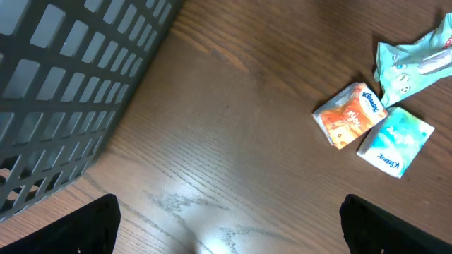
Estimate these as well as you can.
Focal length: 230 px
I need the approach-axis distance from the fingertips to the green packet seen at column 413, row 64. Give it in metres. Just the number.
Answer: 0.197
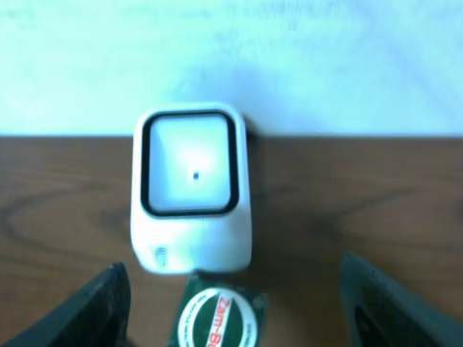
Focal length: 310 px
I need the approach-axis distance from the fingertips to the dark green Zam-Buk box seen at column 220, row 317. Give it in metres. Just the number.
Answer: 0.088
